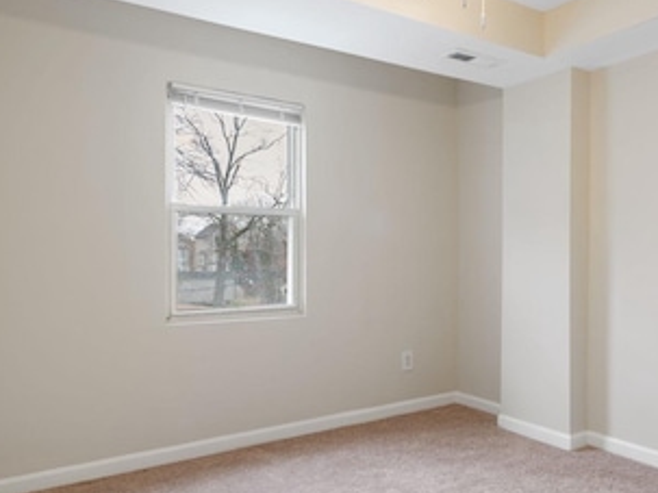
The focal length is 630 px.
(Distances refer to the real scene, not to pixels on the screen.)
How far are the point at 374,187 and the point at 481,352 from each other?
56.4 inches

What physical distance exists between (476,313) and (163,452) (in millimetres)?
2270

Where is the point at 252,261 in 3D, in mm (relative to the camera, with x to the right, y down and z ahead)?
(-434, 92, 3950)

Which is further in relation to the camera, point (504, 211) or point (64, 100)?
point (504, 211)

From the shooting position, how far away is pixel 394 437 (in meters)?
3.87

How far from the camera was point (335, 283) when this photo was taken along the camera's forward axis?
13.6 ft

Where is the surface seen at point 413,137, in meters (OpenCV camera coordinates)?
(0.63, -0.78, 4.44)

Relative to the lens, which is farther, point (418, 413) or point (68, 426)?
point (418, 413)

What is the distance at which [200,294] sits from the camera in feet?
12.3

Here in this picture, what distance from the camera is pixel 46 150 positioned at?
3.29 meters

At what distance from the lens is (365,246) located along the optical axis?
426 centimetres

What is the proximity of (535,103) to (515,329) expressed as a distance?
1.42m

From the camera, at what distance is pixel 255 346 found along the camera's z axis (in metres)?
3.86

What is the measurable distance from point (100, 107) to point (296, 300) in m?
1.56

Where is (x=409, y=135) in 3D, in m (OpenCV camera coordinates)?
(0.59, -0.79, 4.42)

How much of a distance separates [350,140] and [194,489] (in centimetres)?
228

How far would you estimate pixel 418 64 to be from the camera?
142 inches

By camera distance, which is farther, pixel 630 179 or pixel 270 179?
pixel 270 179

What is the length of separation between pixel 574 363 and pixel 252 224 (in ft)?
6.87

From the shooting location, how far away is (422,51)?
131 inches

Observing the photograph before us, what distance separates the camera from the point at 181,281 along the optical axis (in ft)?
12.1
